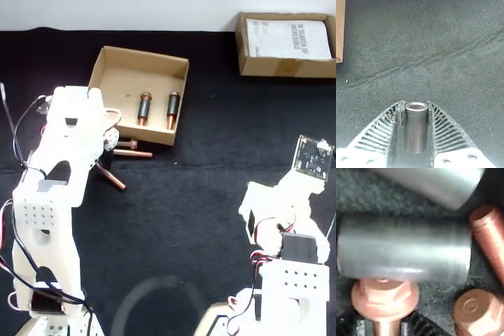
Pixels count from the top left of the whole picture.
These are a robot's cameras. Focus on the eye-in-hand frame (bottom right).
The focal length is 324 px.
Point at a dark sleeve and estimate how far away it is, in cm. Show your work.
Position in the image: (404, 252)
Edges: (337, 244), (470, 252)
Apparent size = sqrt((470 - 337)^2 + (252 - 244)^2) = 133 px
True size: about 3.9 cm
Distance from the camera = focal length * true size / apparent size = 324 * 3.9 / 133 = 9.5 cm
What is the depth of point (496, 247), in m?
0.102
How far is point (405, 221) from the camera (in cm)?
9.5
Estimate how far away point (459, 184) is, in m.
0.081
